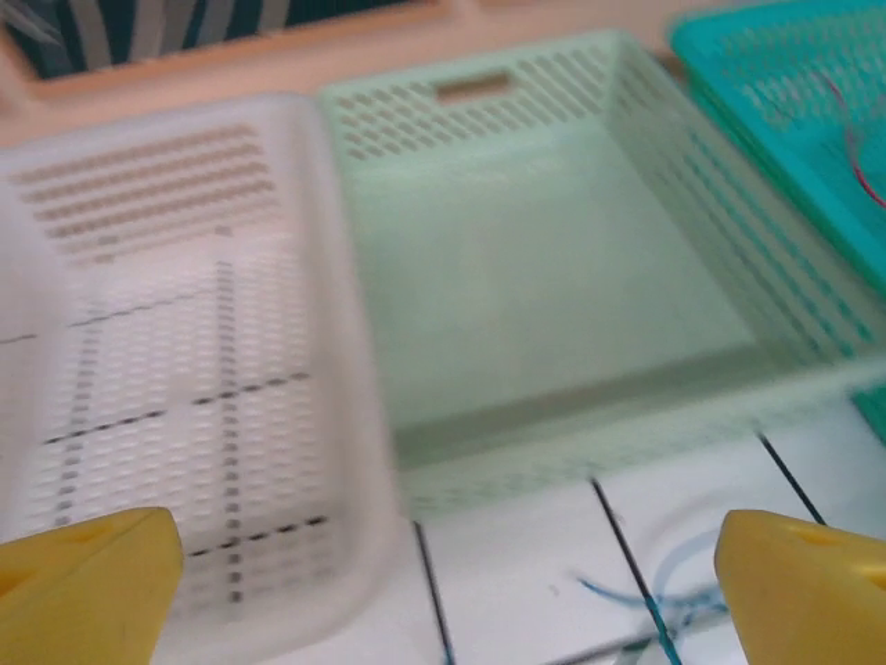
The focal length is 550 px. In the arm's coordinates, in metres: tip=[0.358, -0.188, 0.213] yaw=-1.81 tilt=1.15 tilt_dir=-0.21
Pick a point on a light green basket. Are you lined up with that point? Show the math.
Light green basket: at (598, 298)
Where the gripper would land if it went straight down: below the picture
Offset right in the picture ~ 0.094 m
Offset up in the picture ~ 0.225 m
Picture right, in the arm's axes = (cos(yaw), sin(yaw)) = (cos(-1.81), sin(-1.81)) = (-0.237, -0.972)
Picture up, in the arm's axes = (-sin(yaw), cos(yaw)) = (0.972, -0.237)
Move = offset right * picture right + offset up * picture up = 0.094 * (-0.237, -0.972) + 0.225 * (0.972, -0.237) = (0.196, -0.145) m
Target = tip + move = (0.358, -0.188) + (0.196, -0.145) = (0.554, -0.333) m
Length of the move = sqrt(0.196**2 + (-0.145)**2) = 0.244 m
Lined up (within 0.02 m)? 0.244 >= 0.02, so no
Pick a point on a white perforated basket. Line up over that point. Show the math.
White perforated basket: at (188, 373)
Where the gripper would land if it went straight down: below the picture
Offset right in the picture ~ -0.184 m
Offset up in the picture ~ 0.180 m
Picture right, in the arm's axes = (cos(yaw), sin(yaw)) = (cos(-1.81), sin(-1.81)) = (-0.237, -0.972)
Picture up, in the arm's axes = (-sin(yaw), cos(yaw)) = (0.972, -0.237)
Move = offset right * picture right + offset up * picture up = -0.184 * (-0.237, -0.972) + 0.180 * (0.972, -0.237) = (0.219, 0.136) m
Target = tip + move = (0.358, -0.188) + (0.219, 0.136) = (0.577, -0.052) m
Length of the move = sqrt(0.219**2 + 0.136**2) = 0.258 m
Lined up before moving (within 0.02 m)? 0.258 >= 0.02, so no
